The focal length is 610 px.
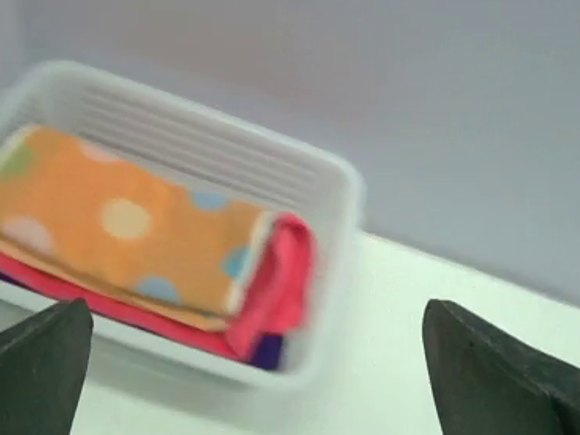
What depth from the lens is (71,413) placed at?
0.435 ft

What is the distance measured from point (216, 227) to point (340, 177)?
13.3cm

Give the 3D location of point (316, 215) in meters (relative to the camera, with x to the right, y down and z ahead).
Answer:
(0.027, -0.002, 0.640)

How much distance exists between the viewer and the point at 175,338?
0.487 meters

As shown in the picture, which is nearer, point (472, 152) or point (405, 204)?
point (472, 152)

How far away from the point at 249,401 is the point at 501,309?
0.304 metres

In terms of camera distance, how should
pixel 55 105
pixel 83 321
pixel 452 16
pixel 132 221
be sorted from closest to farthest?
pixel 83 321, pixel 452 16, pixel 132 221, pixel 55 105

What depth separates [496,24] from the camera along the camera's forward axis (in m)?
0.482

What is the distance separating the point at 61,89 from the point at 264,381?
34.6 cm

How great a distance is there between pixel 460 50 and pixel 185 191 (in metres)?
0.273

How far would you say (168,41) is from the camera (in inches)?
22.44

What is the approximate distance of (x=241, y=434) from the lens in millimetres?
521

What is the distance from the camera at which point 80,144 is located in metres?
0.575

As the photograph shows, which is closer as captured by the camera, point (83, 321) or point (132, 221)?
point (83, 321)

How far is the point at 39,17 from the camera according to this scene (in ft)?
1.919

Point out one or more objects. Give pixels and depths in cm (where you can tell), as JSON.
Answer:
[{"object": "white plastic mesh basket", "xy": [185, 122]}, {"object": "orange spotted towel", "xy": [113, 229], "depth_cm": 52.9}, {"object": "pink-red towel", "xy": [283, 276], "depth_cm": 52.5}, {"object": "deep purple towel", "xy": [264, 351], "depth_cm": 49.6}]

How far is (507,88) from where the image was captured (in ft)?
1.710

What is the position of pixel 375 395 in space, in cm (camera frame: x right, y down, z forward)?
(8.1, 16.8, 57.3)
